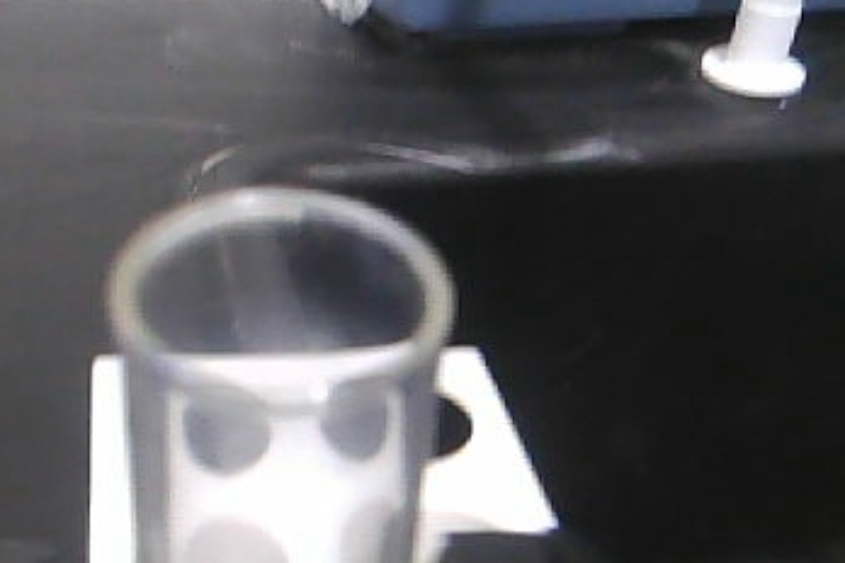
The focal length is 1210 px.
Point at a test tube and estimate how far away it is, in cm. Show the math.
Location: (282, 314)
Edges: (137, 554), (411, 554)
Size in pixels = 411 - 137 = 274 px
Real size ~ 2.4 cm
Distance = focal length * real size / size in pixels = 1210 * 2.4 / 274 = 10.6 cm
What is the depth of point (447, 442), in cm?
18.5
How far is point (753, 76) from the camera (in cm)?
52.7
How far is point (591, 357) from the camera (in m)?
0.529
